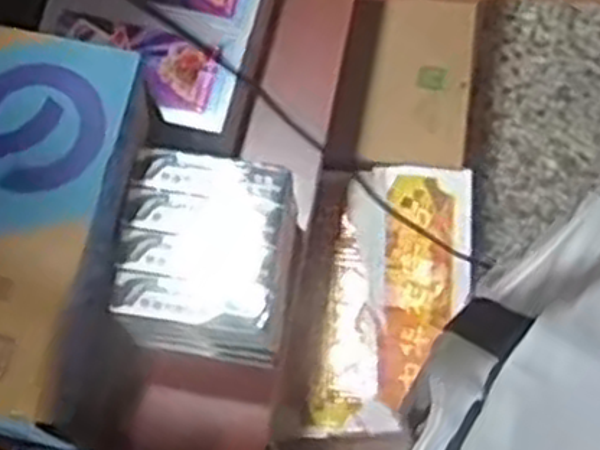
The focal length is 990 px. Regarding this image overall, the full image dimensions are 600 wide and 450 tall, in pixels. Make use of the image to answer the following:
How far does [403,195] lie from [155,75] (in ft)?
1.155

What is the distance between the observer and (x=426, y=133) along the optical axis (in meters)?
1.179

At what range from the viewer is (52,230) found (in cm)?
72.2

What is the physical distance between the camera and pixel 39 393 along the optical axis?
0.691 m

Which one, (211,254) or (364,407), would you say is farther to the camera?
(364,407)

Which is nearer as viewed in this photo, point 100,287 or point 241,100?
point 100,287

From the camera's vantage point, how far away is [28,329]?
70.4 cm

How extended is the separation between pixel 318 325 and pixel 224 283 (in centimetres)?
29.0

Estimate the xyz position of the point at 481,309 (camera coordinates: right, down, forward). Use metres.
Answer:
(0.124, 0.058, 0.674)

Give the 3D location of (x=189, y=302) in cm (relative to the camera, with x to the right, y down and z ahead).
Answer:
(-9.0, 6.3, 80.5)

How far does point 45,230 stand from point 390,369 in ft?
1.589

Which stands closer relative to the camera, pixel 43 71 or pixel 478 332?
pixel 478 332

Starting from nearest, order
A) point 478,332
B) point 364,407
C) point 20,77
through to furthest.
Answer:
point 478,332
point 20,77
point 364,407

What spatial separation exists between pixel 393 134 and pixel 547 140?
0.696m

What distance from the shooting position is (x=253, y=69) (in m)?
0.953

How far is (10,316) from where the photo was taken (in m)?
0.705

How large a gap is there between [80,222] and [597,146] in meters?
1.258

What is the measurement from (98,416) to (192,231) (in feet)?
0.641

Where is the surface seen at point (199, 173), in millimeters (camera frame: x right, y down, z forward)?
(-83, -42, 829)

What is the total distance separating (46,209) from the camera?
0.732 metres

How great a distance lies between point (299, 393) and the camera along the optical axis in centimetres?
106.4

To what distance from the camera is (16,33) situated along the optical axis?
79.5cm

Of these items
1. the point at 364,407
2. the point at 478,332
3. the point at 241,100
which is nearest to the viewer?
the point at 478,332
